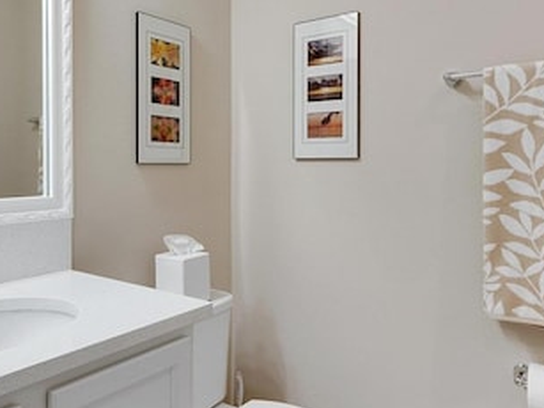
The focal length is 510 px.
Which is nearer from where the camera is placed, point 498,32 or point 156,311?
point 156,311

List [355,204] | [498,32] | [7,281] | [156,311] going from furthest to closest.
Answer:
[355,204], [498,32], [7,281], [156,311]

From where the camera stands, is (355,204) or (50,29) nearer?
(50,29)

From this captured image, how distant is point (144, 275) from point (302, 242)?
595 millimetres

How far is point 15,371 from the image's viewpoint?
781mm

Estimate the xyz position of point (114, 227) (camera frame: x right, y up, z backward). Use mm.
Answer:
(-502, -72, -1586)

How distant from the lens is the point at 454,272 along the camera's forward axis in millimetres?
1645

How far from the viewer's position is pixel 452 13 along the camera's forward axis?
5.18 ft

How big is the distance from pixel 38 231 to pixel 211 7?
3.57ft

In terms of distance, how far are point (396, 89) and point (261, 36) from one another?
0.59 metres

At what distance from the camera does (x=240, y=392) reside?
81.6 inches

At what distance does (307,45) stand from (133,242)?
937 mm

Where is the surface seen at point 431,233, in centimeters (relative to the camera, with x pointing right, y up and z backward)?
(49, -8, -167)

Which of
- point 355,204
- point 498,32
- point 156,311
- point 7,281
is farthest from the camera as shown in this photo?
point 355,204

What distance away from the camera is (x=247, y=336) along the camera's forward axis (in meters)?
2.11

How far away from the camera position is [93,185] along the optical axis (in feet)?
4.95

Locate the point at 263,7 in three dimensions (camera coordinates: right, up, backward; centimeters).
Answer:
(-4, 77, -195)

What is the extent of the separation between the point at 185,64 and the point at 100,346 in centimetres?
116

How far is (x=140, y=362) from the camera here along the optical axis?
3.33 feet

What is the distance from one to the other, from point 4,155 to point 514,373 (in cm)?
154

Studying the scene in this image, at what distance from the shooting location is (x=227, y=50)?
2018mm

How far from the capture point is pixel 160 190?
174cm

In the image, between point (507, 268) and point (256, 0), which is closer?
point (507, 268)
